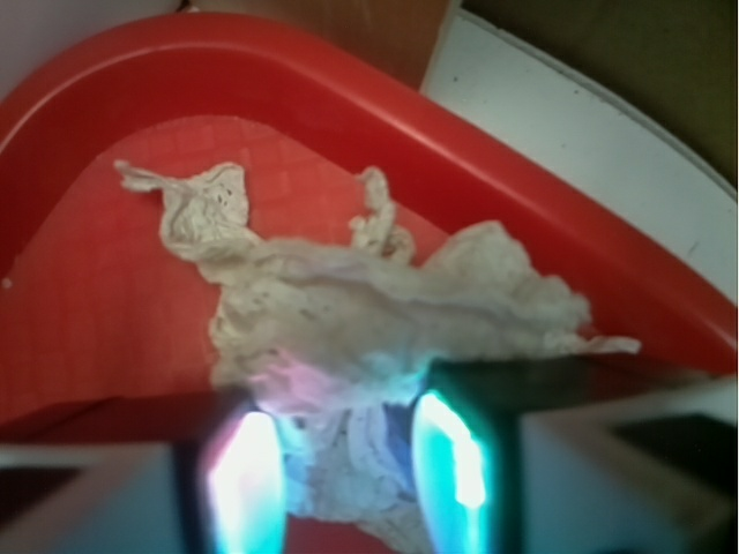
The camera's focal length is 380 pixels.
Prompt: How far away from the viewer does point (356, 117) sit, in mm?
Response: The camera is 79mm from point (356, 117).

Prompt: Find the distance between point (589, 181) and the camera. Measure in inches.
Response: I'd say 3.8in.

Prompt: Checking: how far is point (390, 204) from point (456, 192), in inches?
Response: Looks like 0.6in.

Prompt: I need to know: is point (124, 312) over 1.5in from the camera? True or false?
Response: True.

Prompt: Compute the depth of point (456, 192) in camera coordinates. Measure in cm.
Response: Somewhere near 7.9cm.

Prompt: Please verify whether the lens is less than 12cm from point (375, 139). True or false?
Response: True.

